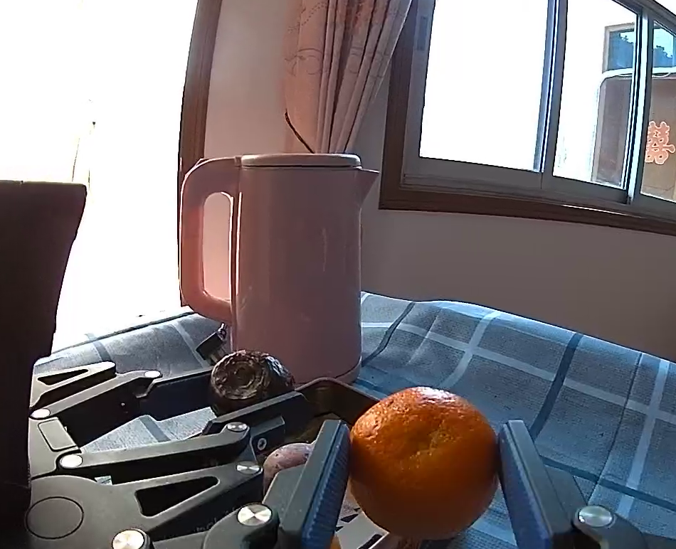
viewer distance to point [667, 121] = 1554 mm
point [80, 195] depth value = 83 mm
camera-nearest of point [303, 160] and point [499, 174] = Point [303, 160]
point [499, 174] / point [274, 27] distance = 846 mm
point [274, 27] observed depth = 1002 mm
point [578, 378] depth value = 380 mm
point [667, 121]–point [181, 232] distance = 2151 mm
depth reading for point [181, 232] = 425 mm
